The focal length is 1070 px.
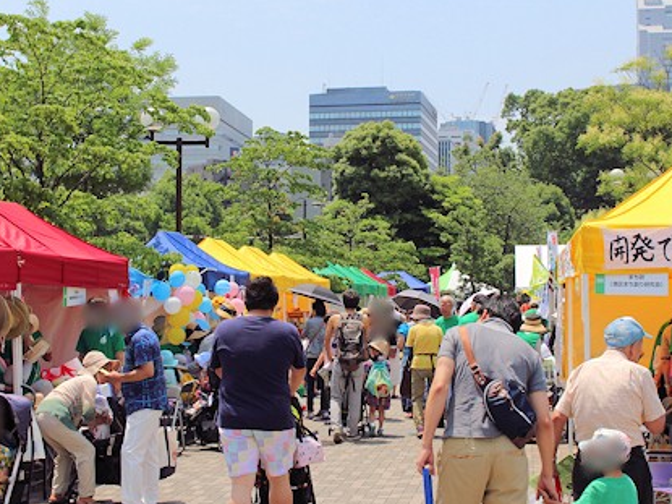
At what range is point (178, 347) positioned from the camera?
53.2ft

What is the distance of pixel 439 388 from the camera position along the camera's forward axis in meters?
5.55

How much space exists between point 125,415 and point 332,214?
3815 cm

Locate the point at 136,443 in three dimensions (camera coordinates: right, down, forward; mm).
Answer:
(-1627, 1560, 8754)

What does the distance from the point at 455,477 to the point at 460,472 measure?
0.04 m

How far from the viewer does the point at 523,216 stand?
5115 cm

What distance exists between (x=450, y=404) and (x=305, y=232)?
25942 millimetres

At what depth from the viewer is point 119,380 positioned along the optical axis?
8671mm

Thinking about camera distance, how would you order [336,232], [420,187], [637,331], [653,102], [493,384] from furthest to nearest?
[420,187]
[336,232]
[653,102]
[637,331]
[493,384]

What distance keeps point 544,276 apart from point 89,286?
13.8 meters

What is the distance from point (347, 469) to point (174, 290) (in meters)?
5.07

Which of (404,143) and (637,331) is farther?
(404,143)

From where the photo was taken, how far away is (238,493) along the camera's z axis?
7.10 meters

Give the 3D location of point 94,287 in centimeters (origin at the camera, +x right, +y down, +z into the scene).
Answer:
(-265, 39, 1174)

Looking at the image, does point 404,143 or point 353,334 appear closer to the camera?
point 353,334

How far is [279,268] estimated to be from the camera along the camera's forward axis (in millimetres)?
24586

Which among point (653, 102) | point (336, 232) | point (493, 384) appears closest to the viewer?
point (493, 384)

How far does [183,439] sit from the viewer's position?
13.7 meters

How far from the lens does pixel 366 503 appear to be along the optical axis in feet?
31.8

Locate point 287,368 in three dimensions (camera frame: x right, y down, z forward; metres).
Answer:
(-0.33, 0.79, 7.24)

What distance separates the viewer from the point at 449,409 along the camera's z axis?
560 centimetres

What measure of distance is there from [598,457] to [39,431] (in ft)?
16.0

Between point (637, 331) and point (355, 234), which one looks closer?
point (637, 331)
